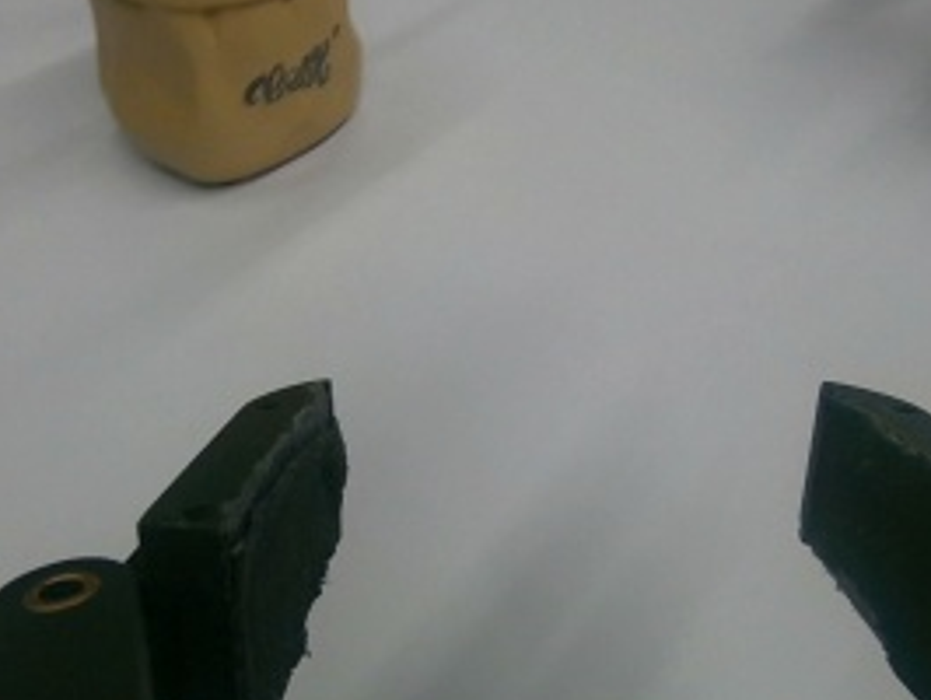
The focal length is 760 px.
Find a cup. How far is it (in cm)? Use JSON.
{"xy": [222, 71], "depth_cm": 21.9}
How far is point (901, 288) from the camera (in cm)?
25.8
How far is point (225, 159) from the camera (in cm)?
23.9
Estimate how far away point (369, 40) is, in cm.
30.7
